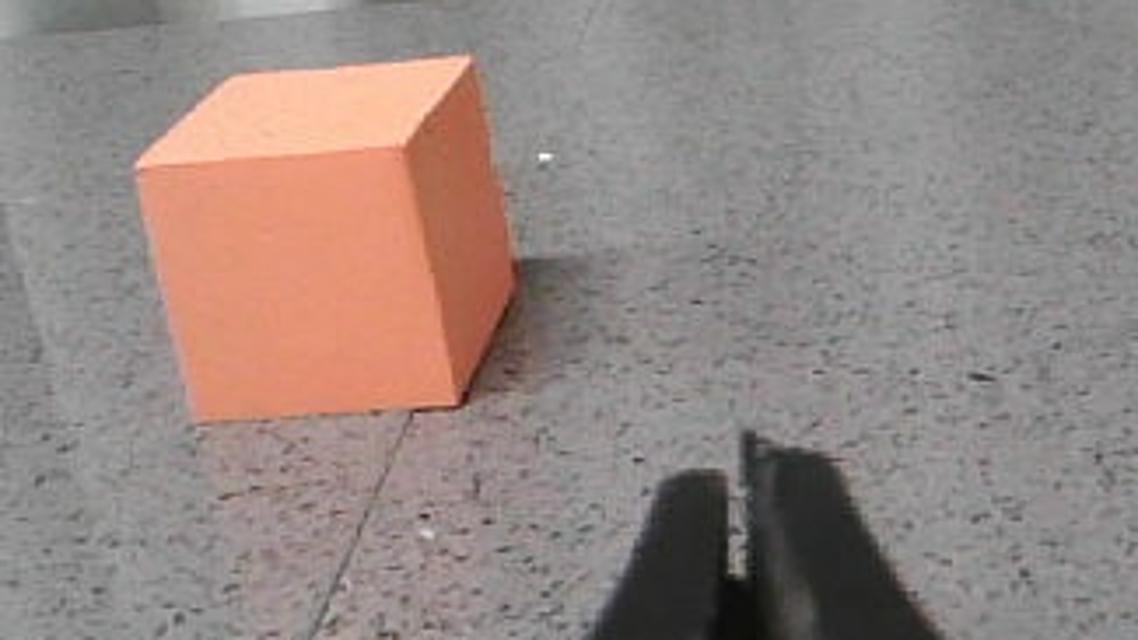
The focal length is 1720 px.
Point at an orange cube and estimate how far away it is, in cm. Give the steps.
Pixel: (327, 229)
Endpoints: (154, 255), (506, 225)
Span in pixels = sqrt((506 - 154)^2 + (255 - 225)^2) = 353 px
Actual span: about 8.2 cm
Depth = focal length * actual span / span in pixels = 1720 * 8.2 / 353 = 40.0 cm
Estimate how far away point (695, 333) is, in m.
0.396
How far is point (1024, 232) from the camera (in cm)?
42.5
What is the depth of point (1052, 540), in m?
0.303
